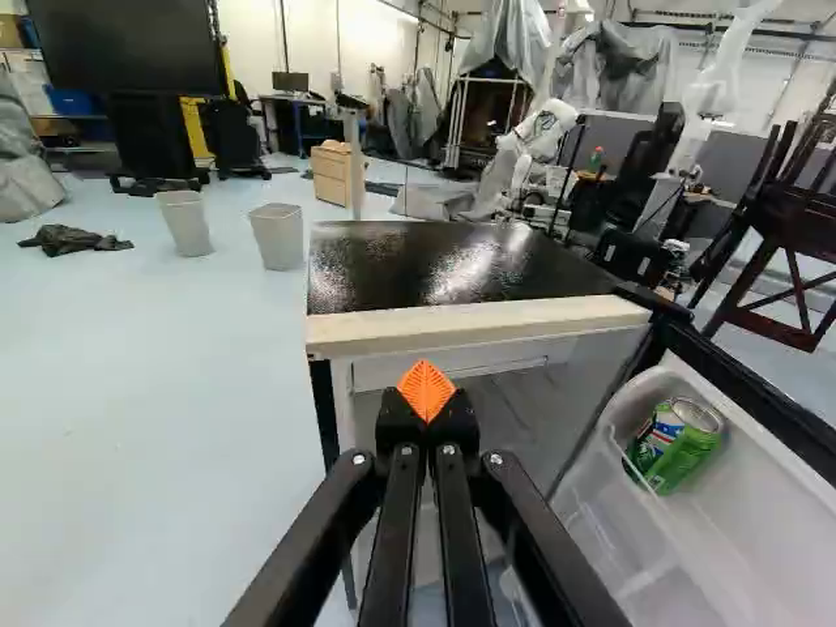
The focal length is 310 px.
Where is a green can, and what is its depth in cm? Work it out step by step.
Location: (681, 438)
Edges: (642, 473), (707, 407)
Span in the image = √((707 - 642)² + (473 - 407)²) = 93 px
True span ≈ 10.7 cm
Distance = focal length · true span / span in the image = 310 · 10.7 / 93 = 35.7 cm
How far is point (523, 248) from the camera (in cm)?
57.7
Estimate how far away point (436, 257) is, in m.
0.51
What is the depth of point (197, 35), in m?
2.30
